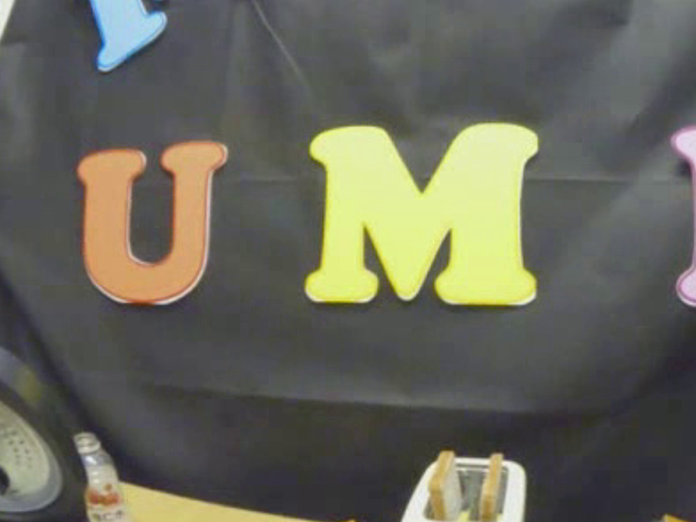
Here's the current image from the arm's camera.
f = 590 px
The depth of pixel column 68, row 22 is 1.043 meters.
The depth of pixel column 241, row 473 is 0.967 meters.
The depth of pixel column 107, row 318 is 1.016 meters.
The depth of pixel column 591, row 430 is 0.805 meters.
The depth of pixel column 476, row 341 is 0.872 meters.
